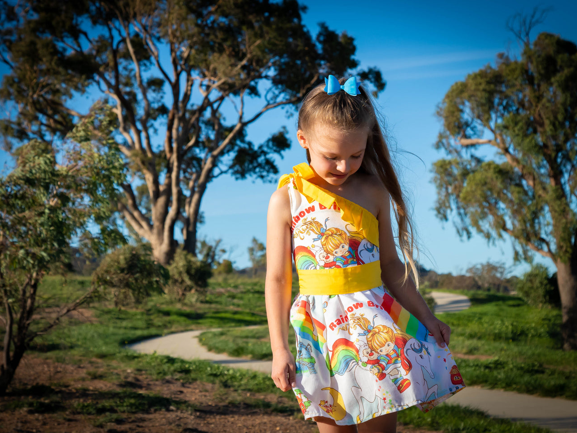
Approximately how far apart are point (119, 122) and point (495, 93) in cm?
1343

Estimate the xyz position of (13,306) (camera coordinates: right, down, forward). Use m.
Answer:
(-2.67, 0.88, 4.39)

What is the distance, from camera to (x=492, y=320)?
13.0 metres

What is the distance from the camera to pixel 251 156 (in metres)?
19.6

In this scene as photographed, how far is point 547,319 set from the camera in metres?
13.4

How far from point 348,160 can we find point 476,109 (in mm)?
12163

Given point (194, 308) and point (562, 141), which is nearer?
point (562, 141)

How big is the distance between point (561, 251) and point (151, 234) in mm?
13216

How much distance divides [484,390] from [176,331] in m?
7.25

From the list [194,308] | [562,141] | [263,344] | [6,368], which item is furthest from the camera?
[194,308]

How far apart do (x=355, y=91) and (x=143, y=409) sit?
3620mm

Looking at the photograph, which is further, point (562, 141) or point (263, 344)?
point (562, 141)

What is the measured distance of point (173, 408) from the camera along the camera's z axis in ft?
13.9

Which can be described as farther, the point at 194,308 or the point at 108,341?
the point at 194,308

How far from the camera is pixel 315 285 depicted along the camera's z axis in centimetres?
163

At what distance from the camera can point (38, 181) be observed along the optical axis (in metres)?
4.13

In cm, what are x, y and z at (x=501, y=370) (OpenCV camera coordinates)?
(289, 209, 625)

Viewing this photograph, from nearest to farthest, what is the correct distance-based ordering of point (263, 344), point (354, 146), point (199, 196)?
point (354, 146) → point (263, 344) → point (199, 196)

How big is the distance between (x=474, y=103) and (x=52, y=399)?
11809 millimetres

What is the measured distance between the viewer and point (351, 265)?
5.35 feet

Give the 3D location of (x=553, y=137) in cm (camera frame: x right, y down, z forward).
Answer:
(635, -188, 1109)

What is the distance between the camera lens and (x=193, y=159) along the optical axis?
1996 cm

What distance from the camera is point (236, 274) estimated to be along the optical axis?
3142 centimetres
